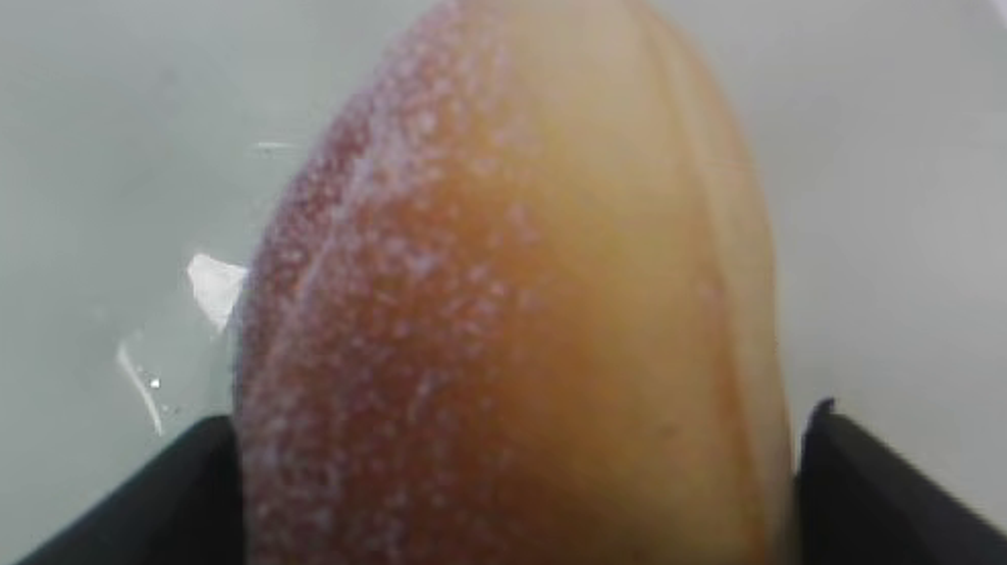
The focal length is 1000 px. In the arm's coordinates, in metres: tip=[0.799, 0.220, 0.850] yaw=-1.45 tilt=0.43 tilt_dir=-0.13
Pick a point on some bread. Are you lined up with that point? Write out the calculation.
Bread: at (510, 400)
Going straight down, the gripper lands at: (523, 488)
Error right in the image: about -0.004 m
Error up in the image: about 0.014 m
Image right, in the arm's axes = (cos(yaw), sin(yaw)) = (cos(-1.45), sin(-1.45)) = (0.121, -0.993)
Image up, in the arm's axes = (-sin(yaw), cos(yaw)) = (0.993, 0.121)
Move = error right * image right + error up * image up = -0.004 * (0.121, -0.993) + 0.014 * (0.993, 0.121) = (0.013, 0.006) m
New position = tip + move = (0.799, 0.220) + (0.013, 0.006) = (0.812, 0.226) m
Distance to move = sqrt(0.013^2 + 0.006^2) = 0.014 m
Lined up (within 0.02 m)? 0.014 < 0.02, so yes
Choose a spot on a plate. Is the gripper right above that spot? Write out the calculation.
Plate: at (117, 21)
Going straight down, the gripper lands at: (523, 488)
Error right in the image: about -0.060 m
Error up in the image: about 0.067 m
Image right, in the arm's axes = (cos(yaw), sin(yaw)) = (cos(-1.45), sin(-1.45)) = (0.121, -0.993)
Image up, in the arm's axes = (-sin(yaw), cos(yaw)) = (0.993, 0.121)
Move = error right * image right + error up * image up = -0.060 * (0.121, -0.993) + 0.067 * (0.993, 0.121) = (0.059, 0.068) m
New position = tip + move = (0.799, 0.220) + (0.059, 0.068) = (0.858, 0.288) m
Distance to move = sqrt(0.059^2 + 0.068^2) = 0.090 m
Lined up (within 0.02 m)? 0.090 >= 0.02, so no
